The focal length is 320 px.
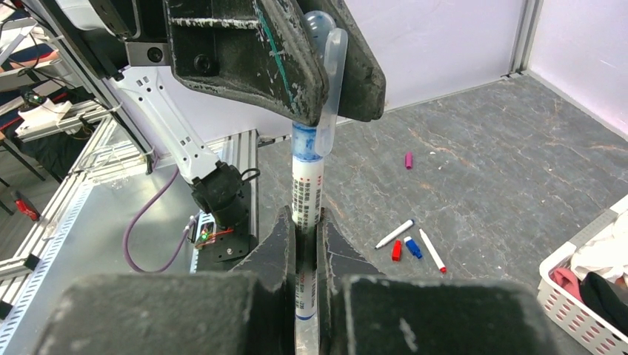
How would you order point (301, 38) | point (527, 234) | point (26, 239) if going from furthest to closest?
point (26, 239) > point (527, 234) > point (301, 38)

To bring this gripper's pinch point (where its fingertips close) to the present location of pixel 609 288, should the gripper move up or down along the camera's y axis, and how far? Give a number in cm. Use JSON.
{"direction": "down", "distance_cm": 9.8}

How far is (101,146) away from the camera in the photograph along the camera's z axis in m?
1.014

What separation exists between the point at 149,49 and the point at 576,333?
1.676ft

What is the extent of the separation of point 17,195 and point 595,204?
1173 mm

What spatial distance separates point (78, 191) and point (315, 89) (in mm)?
1018

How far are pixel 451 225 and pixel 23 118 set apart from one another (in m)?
1.509

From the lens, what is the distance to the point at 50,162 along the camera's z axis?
134.3 centimetres

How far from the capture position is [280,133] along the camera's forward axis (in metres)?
0.890

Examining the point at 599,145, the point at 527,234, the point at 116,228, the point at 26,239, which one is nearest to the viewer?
the point at 527,234

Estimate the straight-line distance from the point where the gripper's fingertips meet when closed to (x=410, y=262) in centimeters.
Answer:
40.9

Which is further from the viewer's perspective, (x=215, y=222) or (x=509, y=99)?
(x=509, y=99)

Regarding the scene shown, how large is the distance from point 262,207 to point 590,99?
0.718 metres

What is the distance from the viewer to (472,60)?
83.0 cm

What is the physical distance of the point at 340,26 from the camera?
9.1cm

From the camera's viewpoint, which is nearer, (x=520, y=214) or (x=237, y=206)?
(x=520, y=214)

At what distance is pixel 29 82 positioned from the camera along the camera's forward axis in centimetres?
70.5

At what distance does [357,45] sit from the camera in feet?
0.292

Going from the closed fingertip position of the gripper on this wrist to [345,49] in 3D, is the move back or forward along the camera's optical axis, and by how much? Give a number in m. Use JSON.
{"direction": "back", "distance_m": 0.062}

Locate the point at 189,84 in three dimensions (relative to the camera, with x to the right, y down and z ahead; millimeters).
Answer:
(-48, -37, 125)

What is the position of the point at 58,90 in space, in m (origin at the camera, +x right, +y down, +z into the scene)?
(-0.969, -0.337, 1.211)

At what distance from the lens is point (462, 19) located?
755 millimetres

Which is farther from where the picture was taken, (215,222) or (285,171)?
(285,171)

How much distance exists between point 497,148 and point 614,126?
21.4cm

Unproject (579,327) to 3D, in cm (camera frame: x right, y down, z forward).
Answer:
(30.7, 17.1, 36.5)

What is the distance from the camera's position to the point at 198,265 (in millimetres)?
593

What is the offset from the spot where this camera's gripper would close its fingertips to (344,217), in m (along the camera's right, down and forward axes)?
(0.062, 0.057, 0.452)
